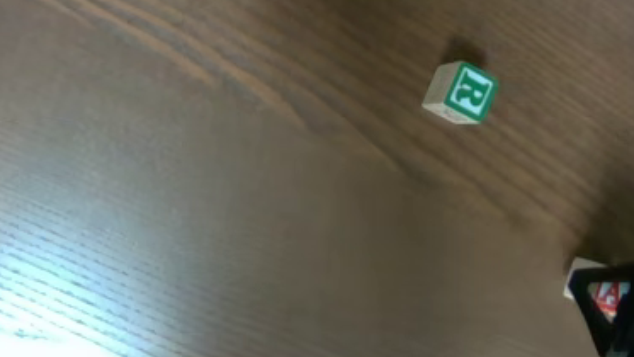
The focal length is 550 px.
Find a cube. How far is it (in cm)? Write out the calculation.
Position in the image: (463, 89)
Endpoints: (432, 79), (488, 107)
Apparent span = √((488 - 432)² + (107 - 79)²) = 63 px
True span ≈ 4.0 cm
Depth = focal length × true span / apparent span = 550 × 4.0 / 63 = 34.9 cm
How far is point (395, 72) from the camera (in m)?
0.361
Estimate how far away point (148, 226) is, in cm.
34.0
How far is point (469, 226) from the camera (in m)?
0.387
